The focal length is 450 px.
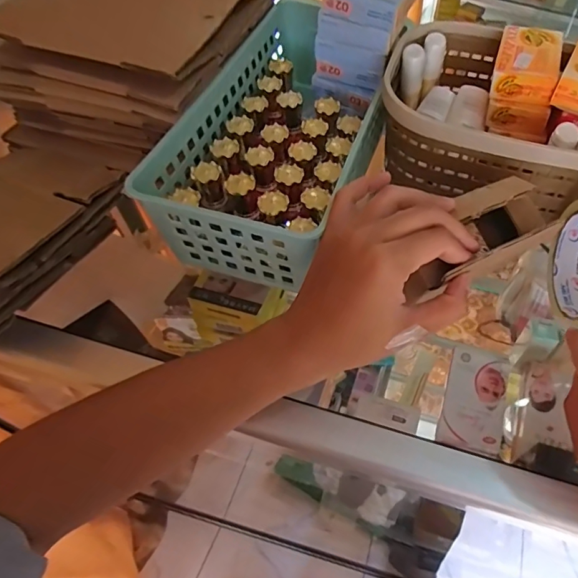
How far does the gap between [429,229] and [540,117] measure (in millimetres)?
198

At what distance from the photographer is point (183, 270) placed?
66.7cm

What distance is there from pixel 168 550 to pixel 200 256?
44.56 inches

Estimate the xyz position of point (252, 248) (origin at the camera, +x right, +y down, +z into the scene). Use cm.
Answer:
(-2.1, -2.8, 32.8)

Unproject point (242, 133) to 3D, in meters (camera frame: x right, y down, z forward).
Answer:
(-0.033, -0.128, 0.390)

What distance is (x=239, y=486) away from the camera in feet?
4.21

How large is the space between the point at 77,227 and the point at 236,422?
7.63 inches

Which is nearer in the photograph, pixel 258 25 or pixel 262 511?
pixel 258 25

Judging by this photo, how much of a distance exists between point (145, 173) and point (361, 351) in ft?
0.64

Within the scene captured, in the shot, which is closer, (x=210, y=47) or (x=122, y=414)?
(x=122, y=414)

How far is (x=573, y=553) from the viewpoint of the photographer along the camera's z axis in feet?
3.78

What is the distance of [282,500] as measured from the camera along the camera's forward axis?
3.999 ft

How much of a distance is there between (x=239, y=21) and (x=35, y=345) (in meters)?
0.32

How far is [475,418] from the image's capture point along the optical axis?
484 mm

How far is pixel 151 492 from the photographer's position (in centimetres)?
129.5

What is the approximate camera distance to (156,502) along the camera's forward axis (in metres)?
1.29

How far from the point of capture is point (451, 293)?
26.1 centimetres

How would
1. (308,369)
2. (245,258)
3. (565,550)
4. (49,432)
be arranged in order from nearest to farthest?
1. (308,369)
2. (49,432)
3. (245,258)
4. (565,550)

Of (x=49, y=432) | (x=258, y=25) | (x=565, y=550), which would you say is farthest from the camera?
(x=565, y=550)

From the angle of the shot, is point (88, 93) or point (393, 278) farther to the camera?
point (88, 93)

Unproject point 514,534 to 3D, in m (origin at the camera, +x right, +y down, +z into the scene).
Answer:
(0.588, 0.638, 1.085)

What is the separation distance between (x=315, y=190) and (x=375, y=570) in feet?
3.64

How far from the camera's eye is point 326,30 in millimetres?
384
